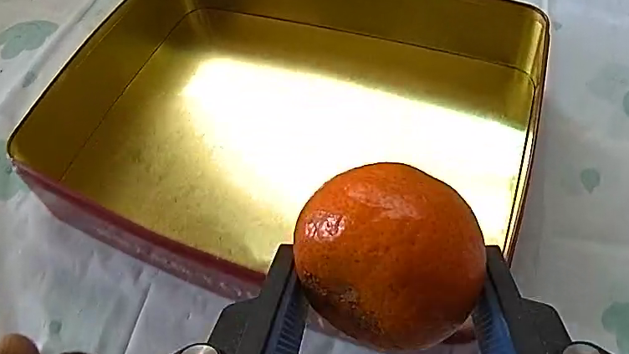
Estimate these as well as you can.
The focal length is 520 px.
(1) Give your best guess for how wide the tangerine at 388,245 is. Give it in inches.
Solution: 1.6 inches
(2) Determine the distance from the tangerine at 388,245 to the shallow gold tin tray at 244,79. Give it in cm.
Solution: 22.2 centimeters
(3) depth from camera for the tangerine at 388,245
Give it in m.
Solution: 0.094 meters
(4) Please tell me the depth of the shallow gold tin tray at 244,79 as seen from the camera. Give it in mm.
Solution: 293 millimeters
